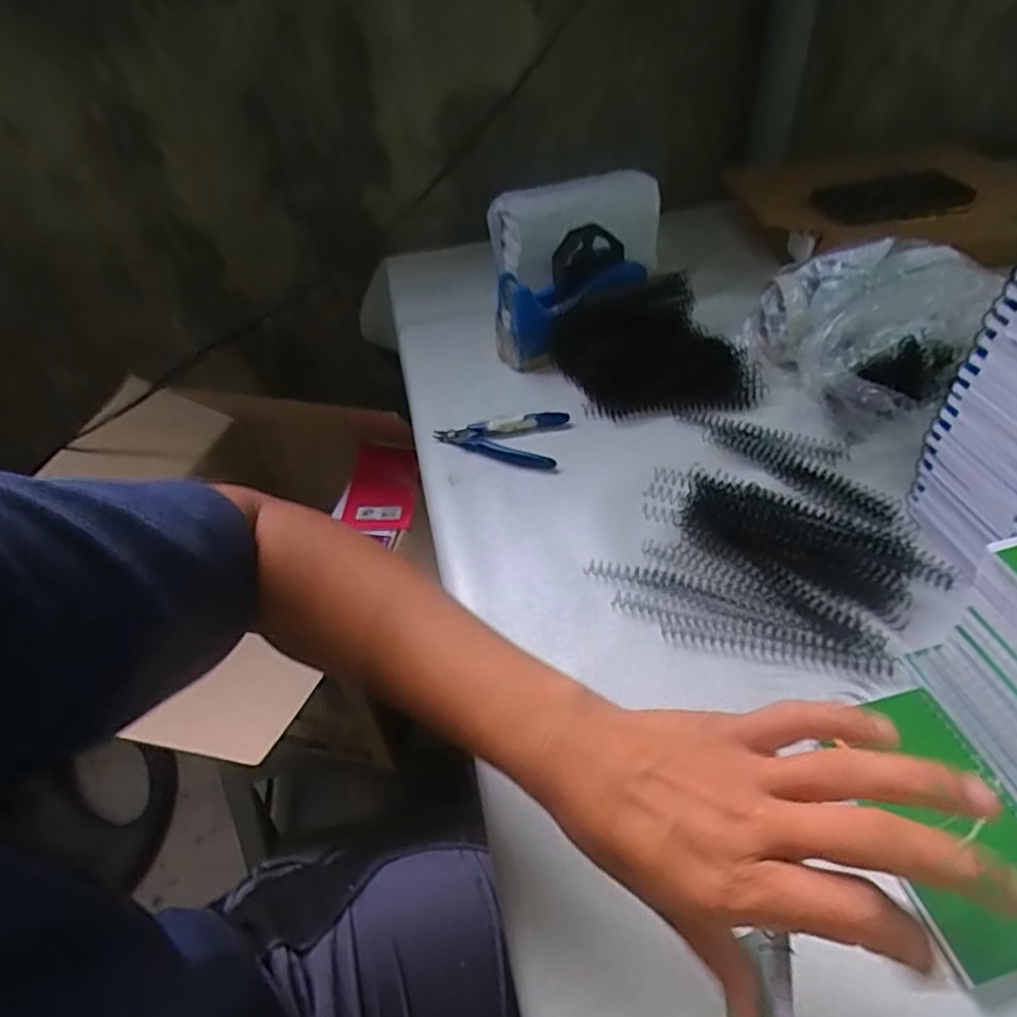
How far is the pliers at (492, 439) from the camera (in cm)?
58.2
